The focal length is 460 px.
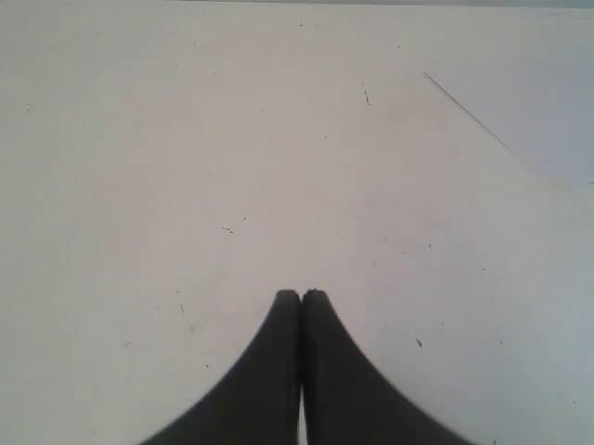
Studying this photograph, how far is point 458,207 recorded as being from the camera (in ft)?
1.136

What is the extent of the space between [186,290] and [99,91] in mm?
281

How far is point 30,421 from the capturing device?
225 millimetres

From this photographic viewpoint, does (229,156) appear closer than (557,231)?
No

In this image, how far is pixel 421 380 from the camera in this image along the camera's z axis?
24.3cm

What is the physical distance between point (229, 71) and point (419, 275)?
32.4 centimetres

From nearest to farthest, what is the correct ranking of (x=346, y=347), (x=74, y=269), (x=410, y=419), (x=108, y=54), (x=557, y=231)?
(x=410, y=419) → (x=346, y=347) → (x=74, y=269) → (x=557, y=231) → (x=108, y=54)

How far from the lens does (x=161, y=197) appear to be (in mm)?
347

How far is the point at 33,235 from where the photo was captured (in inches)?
12.40

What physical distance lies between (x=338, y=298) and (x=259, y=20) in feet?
1.501

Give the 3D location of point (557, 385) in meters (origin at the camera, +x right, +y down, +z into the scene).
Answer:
(0.138, 0.097, 0.243)

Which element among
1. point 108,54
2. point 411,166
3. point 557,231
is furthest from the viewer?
point 108,54

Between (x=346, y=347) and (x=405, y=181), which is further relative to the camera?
(x=405, y=181)

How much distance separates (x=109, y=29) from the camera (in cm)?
58.6

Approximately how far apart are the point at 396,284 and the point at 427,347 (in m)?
0.045

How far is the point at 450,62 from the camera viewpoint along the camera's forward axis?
0.526 m

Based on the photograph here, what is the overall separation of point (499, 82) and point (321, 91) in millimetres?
191

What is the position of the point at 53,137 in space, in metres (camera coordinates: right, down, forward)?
(-0.211, -0.056, 0.402)

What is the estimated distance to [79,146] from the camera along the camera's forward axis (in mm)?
394

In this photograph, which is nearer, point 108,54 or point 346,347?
point 346,347

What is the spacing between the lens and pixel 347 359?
0.084 m

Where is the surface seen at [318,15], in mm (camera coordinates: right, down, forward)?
(32, -257, 633)

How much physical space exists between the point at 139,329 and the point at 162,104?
25.6 cm
